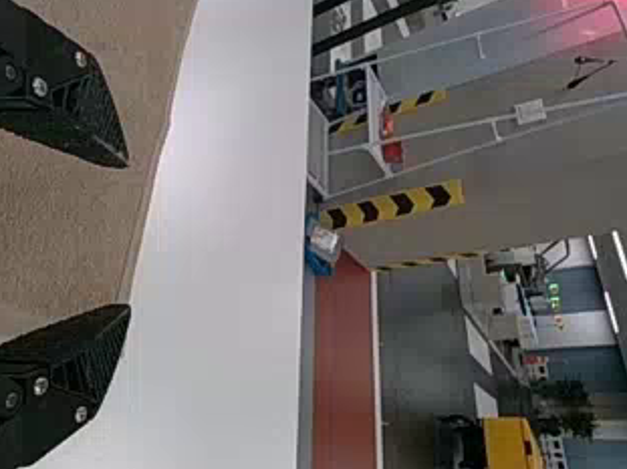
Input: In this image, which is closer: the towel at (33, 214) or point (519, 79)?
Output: the towel at (33, 214)
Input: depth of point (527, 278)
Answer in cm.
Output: 1007.0 centimeters
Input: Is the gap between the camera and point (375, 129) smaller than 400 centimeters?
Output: yes
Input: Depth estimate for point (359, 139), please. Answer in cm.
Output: 263.7 centimeters
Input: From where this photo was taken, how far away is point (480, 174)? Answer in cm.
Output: 219.2 centimeters
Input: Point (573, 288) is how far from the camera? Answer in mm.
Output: 11701 millimeters
